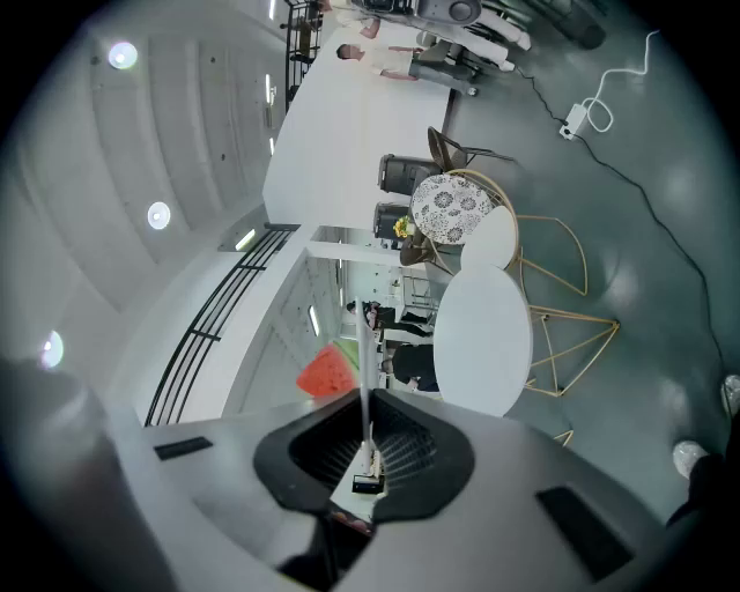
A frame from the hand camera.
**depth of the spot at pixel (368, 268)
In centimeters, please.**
It's roughly 609.4 cm from the lens.

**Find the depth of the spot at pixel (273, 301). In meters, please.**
I'd estimate 2.229 m.

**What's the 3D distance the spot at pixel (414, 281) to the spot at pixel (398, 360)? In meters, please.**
1.349 m or so.

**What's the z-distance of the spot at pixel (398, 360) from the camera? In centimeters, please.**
Somewhere near 190.9 cm.

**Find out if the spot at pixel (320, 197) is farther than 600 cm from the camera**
no

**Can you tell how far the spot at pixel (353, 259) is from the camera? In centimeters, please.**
I'd estimate 317.0 cm.

